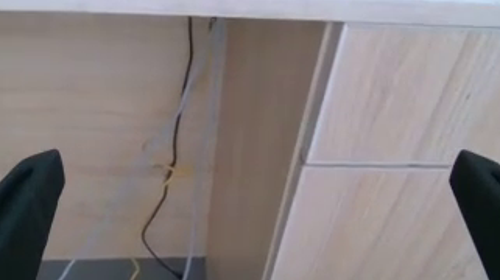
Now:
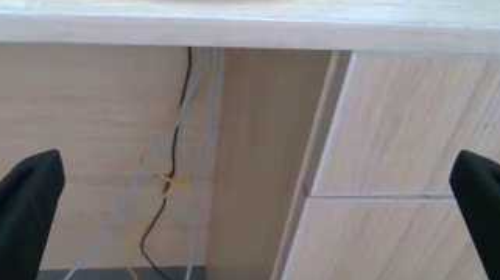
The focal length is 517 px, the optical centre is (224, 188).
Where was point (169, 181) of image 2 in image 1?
[170, 169]
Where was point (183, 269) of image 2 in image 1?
[183, 260]
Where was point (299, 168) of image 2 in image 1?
[296, 138]
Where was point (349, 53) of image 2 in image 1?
[341, 25]
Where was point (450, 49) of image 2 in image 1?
[434, 21]
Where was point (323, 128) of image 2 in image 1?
[318, 97]
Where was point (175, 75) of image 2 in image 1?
[177, 66]
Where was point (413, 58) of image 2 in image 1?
[400, 29]
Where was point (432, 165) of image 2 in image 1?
[419, 135]
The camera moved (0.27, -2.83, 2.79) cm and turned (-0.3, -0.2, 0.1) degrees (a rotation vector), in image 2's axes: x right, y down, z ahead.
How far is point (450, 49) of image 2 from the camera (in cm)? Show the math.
Same point in image 1: (434, 21)
Lens distortion: small
Corrected for the turn = (434, 21) rotated by (0.3, 0.2, -0.1) degrees = (436, 17)
Disparity in y = 17 - 49 = -32 px
Pixels from centre = 17 - 188 = -171 px
Depth = (focal length * move down - pixels from centre * move ahead) / disparity = (517 * (-2.83) - (-171) * 2.79) / (-32) = (-1463.11 - (-477.09)) / (-32) = -986.02 / (-32) = 30.8 cm
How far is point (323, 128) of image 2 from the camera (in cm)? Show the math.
Same point in image 1: (318, 97)
Lens distortion: small
Corrected for the turn = (318, 97) rotated by (0.3, 0.2, -0.1) degrees = (320, 94)
Disparity in y = 94 - 128 = -34 px
Pixels from centre = 94 - 188 = -94 px
Depth = (focal length * move down - pixels from centre * move ahead) / disparity = (517 * (-2.83) - (-94) * 2.79) / (-34) = (-1463.11 - (-262.26)) / (-34) = -1200.85 / (-34) = 35.3 cm
